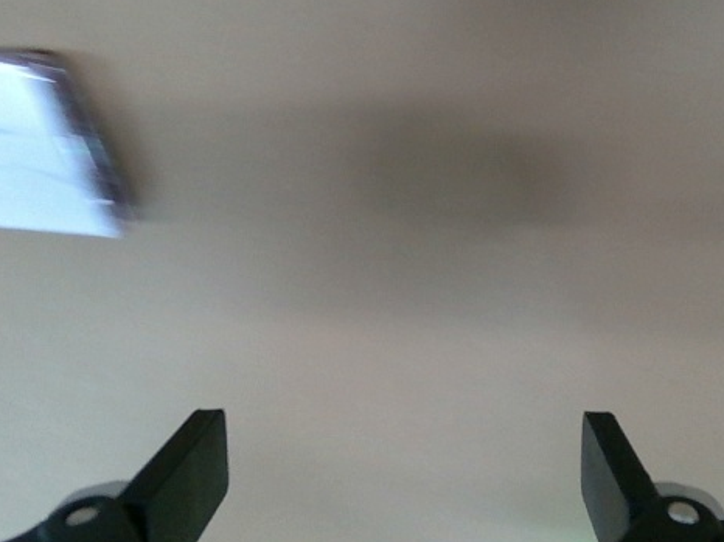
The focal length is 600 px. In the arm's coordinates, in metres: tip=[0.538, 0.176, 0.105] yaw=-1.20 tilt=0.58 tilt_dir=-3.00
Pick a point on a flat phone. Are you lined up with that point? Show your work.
Flat phone: pixel (27, 145)
Where the gripper would land: (455, 191)
Offset right in the picture ≈ -0.179 m
Offset up in the picture ≈ 0.017 m
Picture right, in the arm's axes = (cos(yaw), sin(yaw)) = (cos(-1.20), sin(-1.20)) = (0.362, -0.932)
Picture up, in the arm's axes = (-sin(yaw), cos(yaw)) = (0.932, 0.362)
Move = offset right · picture right + offset up · picture up = -0.179 · (0.362, -0.932) + 0.017 · (0.932, 0.362) = (-0.049, 0.173) m
Goal = tip + move = (0.538, 0.176) + (-0.049, 0.173) = (0.489, 0.349) m
Length of the move = √((-0.049)² + 0.173²) = 0.180 m
Lined up (within 0.02 m)? 0.180 ≥ 0.02, so no
